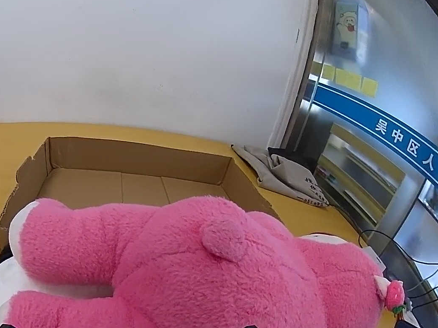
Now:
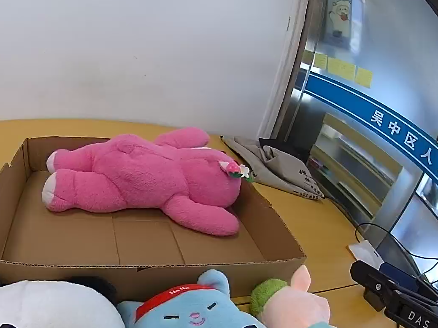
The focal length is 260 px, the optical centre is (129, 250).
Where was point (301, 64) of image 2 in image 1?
[310, 76]
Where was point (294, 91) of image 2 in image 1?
[303, 102]
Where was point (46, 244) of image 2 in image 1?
hidden
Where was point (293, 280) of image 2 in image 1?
hidden
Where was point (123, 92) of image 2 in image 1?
[139, 100]
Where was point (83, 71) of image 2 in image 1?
[102, 78]
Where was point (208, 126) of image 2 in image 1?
[219, 134]
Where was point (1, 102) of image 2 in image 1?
[24, 104]
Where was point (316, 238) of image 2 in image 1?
hidden
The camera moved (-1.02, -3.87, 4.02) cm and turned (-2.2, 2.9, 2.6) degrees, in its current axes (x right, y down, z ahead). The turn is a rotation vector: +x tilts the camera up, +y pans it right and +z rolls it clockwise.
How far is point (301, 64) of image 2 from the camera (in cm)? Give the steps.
Match in image 1: (310, 76)
Lens distortion: too large to triangulate
Depth by eye: about 71.2 cm
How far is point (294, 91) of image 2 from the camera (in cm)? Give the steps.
Match in image 1: (303, 102)
Lens distortion: too large to triangulate
Depth by eye: about 80.6 cm
